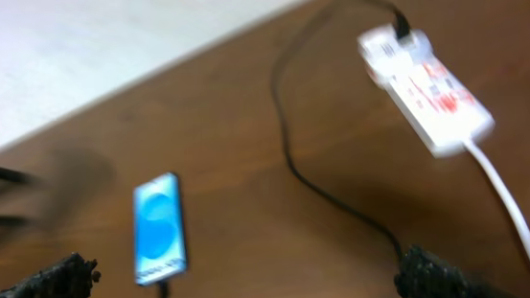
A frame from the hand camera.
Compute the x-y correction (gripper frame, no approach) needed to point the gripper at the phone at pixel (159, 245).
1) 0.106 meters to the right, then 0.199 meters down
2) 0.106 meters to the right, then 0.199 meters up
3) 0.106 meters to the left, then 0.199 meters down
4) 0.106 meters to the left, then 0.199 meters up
3)

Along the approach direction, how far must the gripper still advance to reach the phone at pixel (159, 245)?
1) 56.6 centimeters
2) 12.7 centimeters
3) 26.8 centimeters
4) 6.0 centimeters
3)

